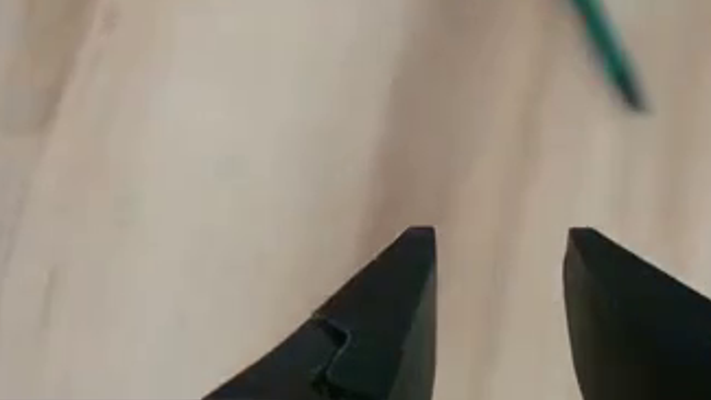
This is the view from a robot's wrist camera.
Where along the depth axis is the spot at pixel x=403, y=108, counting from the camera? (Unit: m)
about 0.252 m

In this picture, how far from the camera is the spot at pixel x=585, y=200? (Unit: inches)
about 9.8 in

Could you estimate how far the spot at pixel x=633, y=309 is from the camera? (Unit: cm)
about 7.8 cm

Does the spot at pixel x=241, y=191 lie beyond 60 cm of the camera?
no

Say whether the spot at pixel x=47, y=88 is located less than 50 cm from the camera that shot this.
yes

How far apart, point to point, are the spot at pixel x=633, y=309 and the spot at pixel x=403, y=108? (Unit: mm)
about 180 mm

